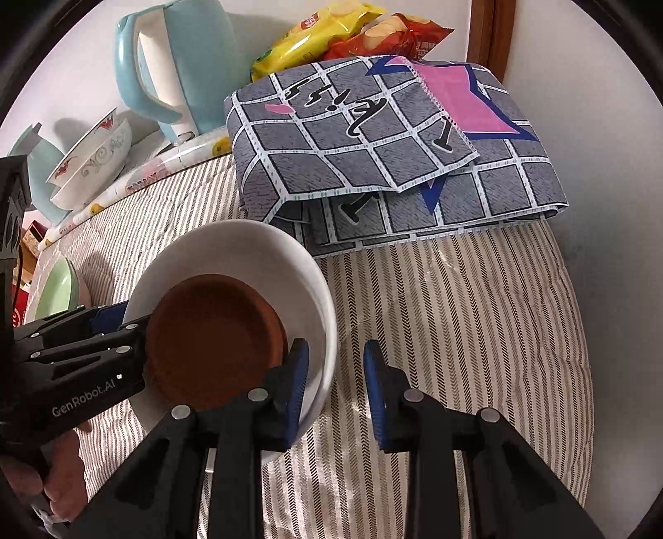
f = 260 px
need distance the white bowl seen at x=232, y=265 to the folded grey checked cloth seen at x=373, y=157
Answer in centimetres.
11.9
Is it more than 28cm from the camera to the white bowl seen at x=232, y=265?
No.
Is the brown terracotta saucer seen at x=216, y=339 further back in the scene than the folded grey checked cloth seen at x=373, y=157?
No.
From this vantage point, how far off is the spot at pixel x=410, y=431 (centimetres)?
6.3
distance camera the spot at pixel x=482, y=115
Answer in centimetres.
15.3
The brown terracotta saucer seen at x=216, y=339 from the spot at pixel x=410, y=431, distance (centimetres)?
9.5
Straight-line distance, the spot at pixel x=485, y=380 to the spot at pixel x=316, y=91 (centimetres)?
24.8
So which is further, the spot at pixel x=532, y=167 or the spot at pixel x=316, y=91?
spot at pixel x=316, y=91
